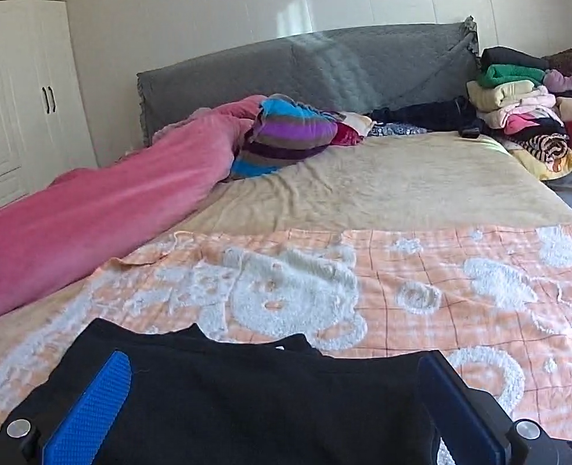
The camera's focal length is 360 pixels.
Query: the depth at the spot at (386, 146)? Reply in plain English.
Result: The depth is 54.8 inches.
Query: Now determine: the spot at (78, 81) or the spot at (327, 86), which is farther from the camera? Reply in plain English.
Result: The spot at (78, 81), I'd say.
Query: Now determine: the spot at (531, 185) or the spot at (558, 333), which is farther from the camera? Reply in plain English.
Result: Probably the spot at (531, 185).
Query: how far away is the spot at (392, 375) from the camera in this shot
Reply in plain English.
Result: Around 11.1 inches.
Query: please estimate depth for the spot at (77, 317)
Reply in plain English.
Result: 19.9 inches from the camera.
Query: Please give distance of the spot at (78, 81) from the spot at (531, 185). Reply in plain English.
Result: It's about 122.1 inches.
